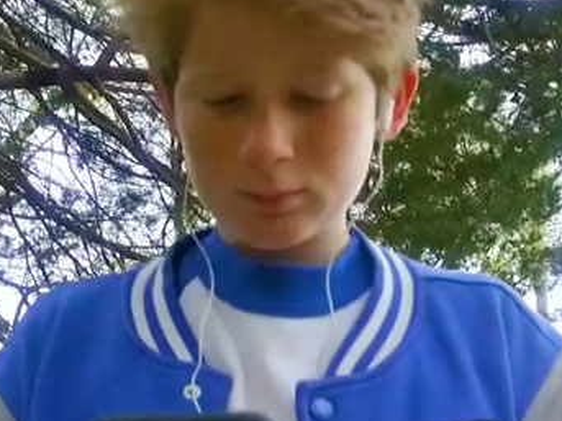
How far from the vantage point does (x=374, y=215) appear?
229cm

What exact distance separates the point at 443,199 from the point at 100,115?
832 mm

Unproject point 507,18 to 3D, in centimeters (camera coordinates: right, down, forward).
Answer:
(45, -38, 236)

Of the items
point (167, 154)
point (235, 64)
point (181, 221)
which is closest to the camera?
point (235, 64)

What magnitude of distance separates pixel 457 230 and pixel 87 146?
998mm

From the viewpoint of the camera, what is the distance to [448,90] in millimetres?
2248

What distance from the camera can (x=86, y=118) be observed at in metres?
2.79

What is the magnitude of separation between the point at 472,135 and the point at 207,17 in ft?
5.48

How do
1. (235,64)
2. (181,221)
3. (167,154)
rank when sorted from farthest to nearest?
(167,154) > (181,221) > (235,64)

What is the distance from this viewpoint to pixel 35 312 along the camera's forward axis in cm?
82

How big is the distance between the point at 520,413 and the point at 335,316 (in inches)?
5.2

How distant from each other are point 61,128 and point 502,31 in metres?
1.14

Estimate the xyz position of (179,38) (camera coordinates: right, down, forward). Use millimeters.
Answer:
(-66, -112, 761)

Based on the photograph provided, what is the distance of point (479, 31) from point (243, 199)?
1677mm

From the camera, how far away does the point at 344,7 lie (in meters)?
0.72

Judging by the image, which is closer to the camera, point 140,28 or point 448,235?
point 140,28

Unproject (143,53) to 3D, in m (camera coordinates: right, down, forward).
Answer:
(-0.10, -0.11, 0.83)

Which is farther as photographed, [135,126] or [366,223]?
[135,126]

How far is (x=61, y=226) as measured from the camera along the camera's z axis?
2.87 meters

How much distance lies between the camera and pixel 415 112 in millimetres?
2236

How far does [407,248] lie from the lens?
231 cm

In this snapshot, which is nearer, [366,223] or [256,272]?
[256,272]

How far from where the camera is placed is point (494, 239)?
8.16ft
